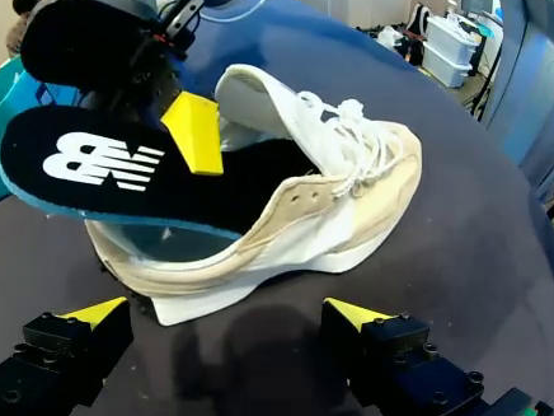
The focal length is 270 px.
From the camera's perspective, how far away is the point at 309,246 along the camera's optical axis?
171 mm

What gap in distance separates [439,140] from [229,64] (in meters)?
0.36

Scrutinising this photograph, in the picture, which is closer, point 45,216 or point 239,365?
point 239,365

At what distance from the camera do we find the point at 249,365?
18.0 centimetres

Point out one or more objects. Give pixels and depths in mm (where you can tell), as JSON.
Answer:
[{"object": "insole", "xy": [104, 163], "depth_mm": 91}, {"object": "shoe", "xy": [333, 206]}]

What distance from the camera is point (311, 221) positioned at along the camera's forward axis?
0.526ft

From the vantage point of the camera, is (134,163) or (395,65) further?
(395,65)

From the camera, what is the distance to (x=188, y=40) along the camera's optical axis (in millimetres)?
148

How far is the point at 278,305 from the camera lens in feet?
0.68

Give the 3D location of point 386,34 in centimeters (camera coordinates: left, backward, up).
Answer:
(-106.8, -191.1, 150.7)

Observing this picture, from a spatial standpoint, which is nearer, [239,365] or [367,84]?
[239,365]

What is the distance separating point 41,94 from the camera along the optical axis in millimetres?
270

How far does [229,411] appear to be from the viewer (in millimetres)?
159

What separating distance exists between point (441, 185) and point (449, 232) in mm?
60

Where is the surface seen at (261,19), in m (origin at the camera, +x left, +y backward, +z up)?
(0.018, -0.547, 0.462)

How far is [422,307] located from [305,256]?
0.13 meters

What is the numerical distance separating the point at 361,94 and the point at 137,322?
39.5 centimetres

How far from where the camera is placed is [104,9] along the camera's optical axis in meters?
0.10
